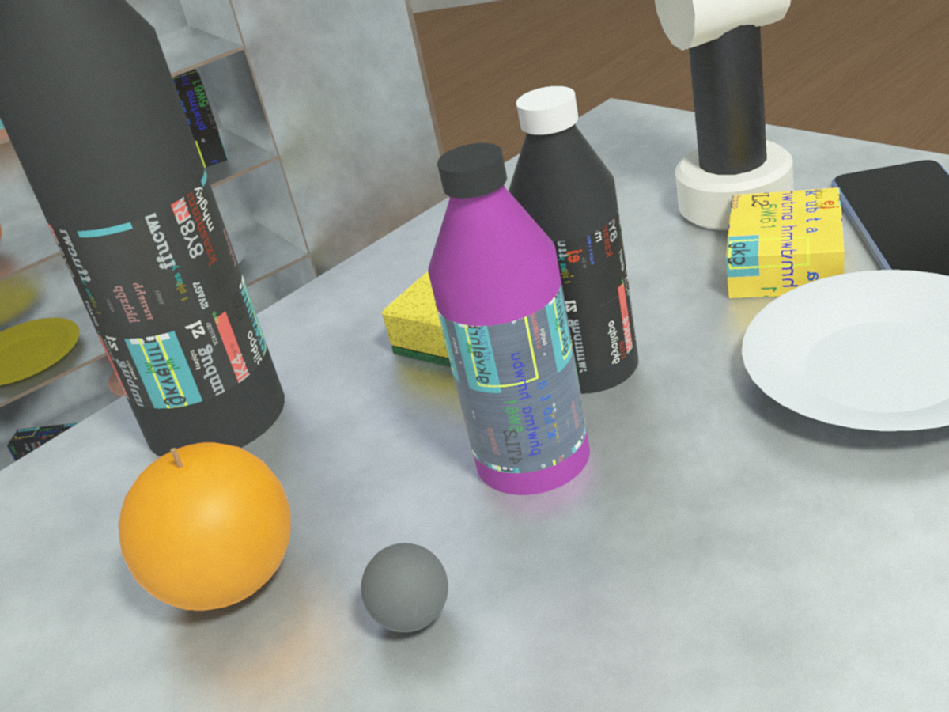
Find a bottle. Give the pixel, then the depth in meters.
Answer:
(578,234), 0.584 meters

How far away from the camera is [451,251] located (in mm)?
515

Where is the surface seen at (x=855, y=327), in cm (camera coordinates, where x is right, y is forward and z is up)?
(21.6, 63.6, 1.6)

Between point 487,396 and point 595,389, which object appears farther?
point 595,389

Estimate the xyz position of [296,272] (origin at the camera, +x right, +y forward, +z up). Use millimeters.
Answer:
(-336, 2125, 158)

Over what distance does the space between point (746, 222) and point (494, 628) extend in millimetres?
328

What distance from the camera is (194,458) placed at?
0.531m

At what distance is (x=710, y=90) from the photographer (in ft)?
2.371

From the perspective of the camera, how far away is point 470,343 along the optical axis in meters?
0.531

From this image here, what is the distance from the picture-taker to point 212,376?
0.633 meters

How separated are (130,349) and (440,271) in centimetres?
20.2

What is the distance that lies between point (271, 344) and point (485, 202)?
0.957 ft

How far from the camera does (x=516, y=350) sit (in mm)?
529

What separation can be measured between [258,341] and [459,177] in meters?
0.214

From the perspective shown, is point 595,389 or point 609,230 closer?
point 609,230

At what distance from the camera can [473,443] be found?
58.0 cm

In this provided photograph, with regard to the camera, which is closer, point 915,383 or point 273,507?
point 273,507

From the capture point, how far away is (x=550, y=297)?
52.7 cm
